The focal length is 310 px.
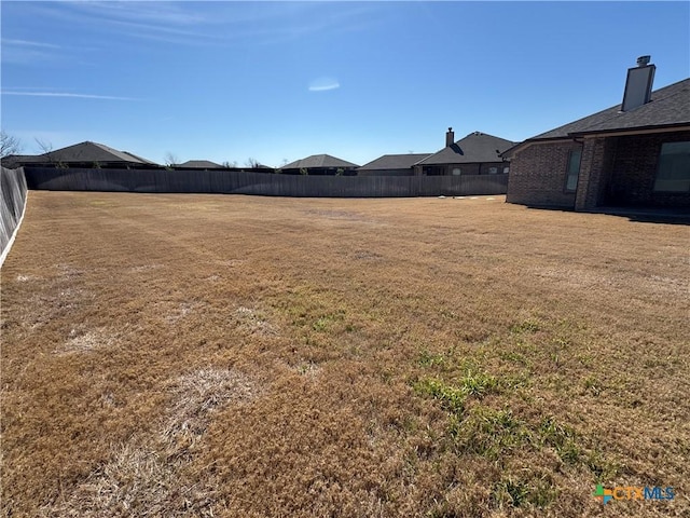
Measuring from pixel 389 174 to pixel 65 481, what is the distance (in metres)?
40.6

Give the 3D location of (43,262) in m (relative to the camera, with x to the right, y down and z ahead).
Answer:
(-5.28, 0.07, 5.44)

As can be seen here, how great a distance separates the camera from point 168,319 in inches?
132

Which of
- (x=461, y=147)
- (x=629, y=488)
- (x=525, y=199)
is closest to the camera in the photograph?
(x=629, y=488)

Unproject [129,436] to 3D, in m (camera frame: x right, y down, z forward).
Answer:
(-1.29, 1.06, 1.86)

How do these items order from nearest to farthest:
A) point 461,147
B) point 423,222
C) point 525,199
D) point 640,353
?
point 640,353 < point 423,222 < point 525,199 < point 461,147

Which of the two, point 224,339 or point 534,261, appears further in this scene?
point 534,261

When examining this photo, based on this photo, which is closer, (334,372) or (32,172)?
(334,372)

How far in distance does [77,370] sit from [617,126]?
15.1m

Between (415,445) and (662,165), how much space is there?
15.8 metres

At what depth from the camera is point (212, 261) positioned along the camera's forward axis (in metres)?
5.57

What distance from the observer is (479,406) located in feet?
6.84

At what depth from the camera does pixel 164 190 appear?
2508 cm

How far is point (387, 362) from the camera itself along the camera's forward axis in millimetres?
2584

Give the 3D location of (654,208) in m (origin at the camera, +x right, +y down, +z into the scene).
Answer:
(11.45, -1.85, 11.47)

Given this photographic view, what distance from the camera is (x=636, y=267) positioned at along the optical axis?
5051 millimetres

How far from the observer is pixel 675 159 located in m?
11.3

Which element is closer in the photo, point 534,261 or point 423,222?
point 534,261

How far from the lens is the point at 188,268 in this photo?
5180mm

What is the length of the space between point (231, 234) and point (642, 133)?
13.7 m

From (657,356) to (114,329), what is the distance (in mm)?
4983

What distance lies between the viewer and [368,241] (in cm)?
744

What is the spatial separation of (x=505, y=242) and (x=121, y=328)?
23.7 feet
